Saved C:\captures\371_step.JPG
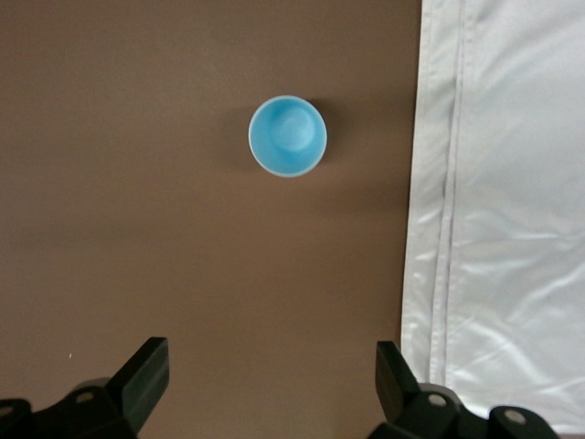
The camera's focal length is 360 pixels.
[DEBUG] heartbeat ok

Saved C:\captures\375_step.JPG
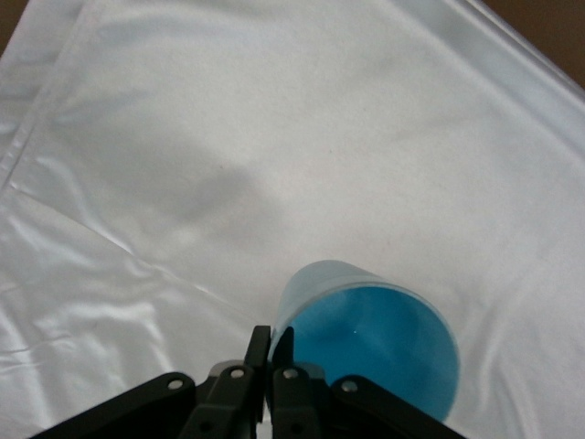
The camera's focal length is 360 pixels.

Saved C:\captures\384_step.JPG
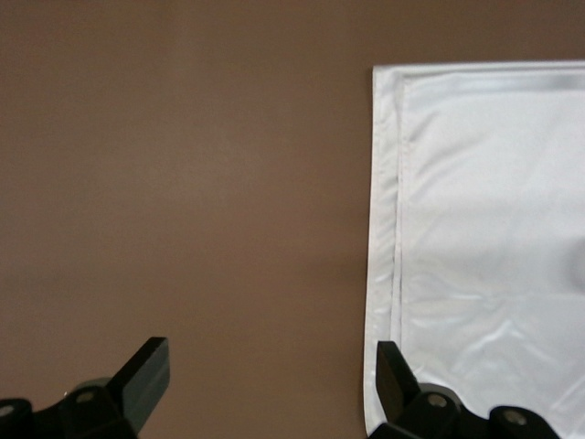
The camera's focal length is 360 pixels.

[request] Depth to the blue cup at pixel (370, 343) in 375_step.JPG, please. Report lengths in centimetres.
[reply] I'd say 20.6 cm.
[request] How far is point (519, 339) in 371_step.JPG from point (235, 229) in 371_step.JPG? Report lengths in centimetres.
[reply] About 43.0 cm.
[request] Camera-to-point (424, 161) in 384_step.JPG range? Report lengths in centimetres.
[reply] I'd estimate 55.2 cm.
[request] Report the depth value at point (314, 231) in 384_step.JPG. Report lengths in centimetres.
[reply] It's 57.1 cm away.
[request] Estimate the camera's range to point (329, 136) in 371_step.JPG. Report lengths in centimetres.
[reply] 42.3 cm or so.
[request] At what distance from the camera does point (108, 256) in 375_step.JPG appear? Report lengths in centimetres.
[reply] It's roughly 34.5 cm from the lens.
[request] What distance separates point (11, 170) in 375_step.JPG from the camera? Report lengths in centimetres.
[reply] 32.6 cm from the camera.
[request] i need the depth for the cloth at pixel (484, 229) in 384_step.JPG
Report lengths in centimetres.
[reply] About 55.9 cm.
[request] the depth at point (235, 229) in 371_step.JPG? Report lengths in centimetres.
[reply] Roughly 47.0 cm from the viewpoint.
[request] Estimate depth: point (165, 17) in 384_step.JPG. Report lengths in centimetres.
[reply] Estimated at 54.5 cm.
